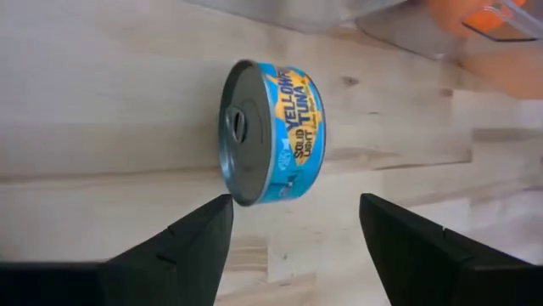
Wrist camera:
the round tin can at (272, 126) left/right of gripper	left
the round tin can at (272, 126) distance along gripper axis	3 centimeters
